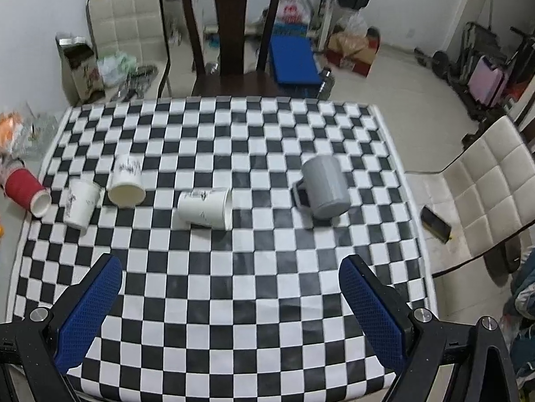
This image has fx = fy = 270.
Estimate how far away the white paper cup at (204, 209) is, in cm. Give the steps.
Physical span ≈ 6.1 cm
Opposite edges: (204, 190), (204, 225)
Apparent span = 225 − 190 = 35 px
Distance = focal length × physical span ÷ apparent span = 270 × 6.1 ÷ 35 = 47.1 cm
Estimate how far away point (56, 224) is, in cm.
49.2
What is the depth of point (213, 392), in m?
0.337
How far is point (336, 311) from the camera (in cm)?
40.7
